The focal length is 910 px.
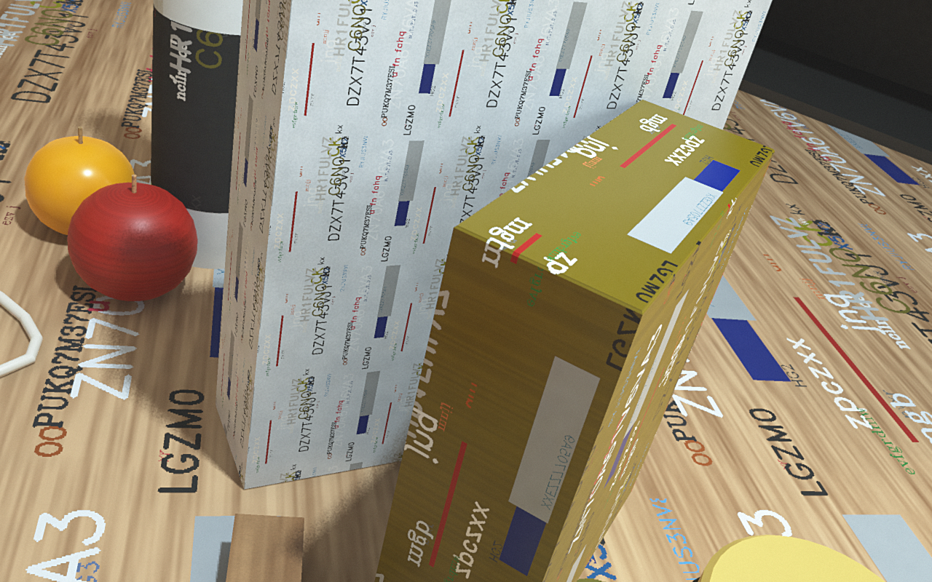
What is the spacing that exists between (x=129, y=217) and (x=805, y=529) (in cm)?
39.3

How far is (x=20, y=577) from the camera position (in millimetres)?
361

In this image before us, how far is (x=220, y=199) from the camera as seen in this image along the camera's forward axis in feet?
1.765

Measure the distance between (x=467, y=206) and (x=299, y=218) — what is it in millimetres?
72

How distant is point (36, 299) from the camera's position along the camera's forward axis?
50.5 centimetres

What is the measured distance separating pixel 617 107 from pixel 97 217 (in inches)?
11.06

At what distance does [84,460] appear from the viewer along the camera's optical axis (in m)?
0.417

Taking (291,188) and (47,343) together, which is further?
(47,343)

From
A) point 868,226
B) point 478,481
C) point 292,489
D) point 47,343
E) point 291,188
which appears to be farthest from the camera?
point 868,226

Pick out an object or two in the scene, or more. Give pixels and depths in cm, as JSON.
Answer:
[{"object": "box", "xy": [563, 348], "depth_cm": 25.8}]

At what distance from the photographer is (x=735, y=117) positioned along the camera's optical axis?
3.310ft

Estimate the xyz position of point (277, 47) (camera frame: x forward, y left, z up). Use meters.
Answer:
(0.317, 0.066, 0.085)

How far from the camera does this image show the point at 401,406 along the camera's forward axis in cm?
43.3

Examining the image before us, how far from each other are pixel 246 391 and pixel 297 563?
0.261 feet

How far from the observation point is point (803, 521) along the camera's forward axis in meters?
0.480

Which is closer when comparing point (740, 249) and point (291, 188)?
point (291, 188)

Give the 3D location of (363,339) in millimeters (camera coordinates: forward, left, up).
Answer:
(398, 45, -21)

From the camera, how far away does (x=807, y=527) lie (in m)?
0.477
